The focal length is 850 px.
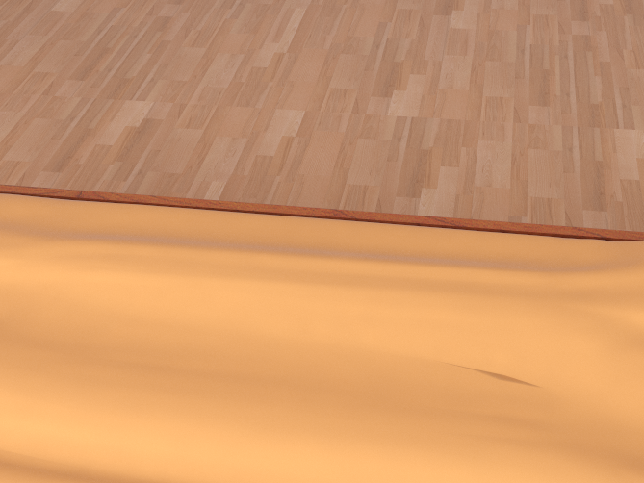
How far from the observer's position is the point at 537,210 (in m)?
1.65

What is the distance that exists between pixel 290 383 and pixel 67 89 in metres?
1.41

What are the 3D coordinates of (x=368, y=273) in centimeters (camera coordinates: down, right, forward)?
(4, 6, 106)

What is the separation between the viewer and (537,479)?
2.67 ft

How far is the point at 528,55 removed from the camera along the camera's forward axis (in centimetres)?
212

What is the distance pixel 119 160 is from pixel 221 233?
0.78 metres

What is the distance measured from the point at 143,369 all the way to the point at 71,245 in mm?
255

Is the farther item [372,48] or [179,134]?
[372,48]

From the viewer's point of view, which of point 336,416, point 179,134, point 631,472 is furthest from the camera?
point 179,134

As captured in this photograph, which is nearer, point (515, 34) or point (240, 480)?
point (240, 480)

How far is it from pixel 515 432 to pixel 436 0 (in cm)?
176

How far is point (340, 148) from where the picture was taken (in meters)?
1.85

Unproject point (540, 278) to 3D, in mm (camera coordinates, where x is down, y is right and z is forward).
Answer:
(45, 268, 1037)

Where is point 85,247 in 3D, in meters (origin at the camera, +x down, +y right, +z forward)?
(0.01, -0.31, 1.13)

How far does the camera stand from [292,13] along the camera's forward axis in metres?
2.36

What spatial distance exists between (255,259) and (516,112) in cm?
103

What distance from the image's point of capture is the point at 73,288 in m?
1.09

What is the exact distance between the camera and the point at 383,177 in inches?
69.5

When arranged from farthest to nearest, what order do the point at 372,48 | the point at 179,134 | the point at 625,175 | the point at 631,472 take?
the point at 372,48 > the point at 179,134 > the point at 625,175 > the point at 631,472

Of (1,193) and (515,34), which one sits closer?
(1,193)

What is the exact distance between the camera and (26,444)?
898 millimetres

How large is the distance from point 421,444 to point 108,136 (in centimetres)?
131

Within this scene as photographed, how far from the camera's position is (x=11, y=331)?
1030mm
